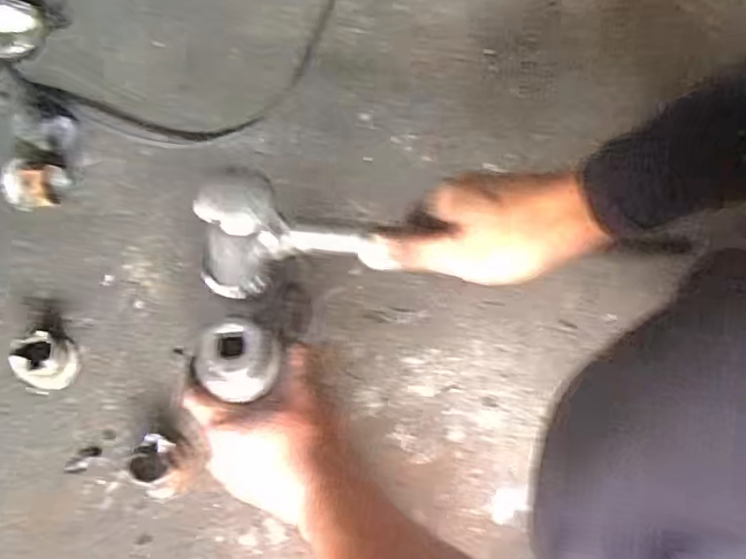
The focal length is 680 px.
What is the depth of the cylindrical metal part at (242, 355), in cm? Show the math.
Opposite edges: (190, 361), (282, 361)
Physical size ≈ 6.8 cm
Size in the image = 282 - 190 = 92 px
Depth = focal length * physical size / size in the image = 680 * 6.8 / 92 = 50.3 cm
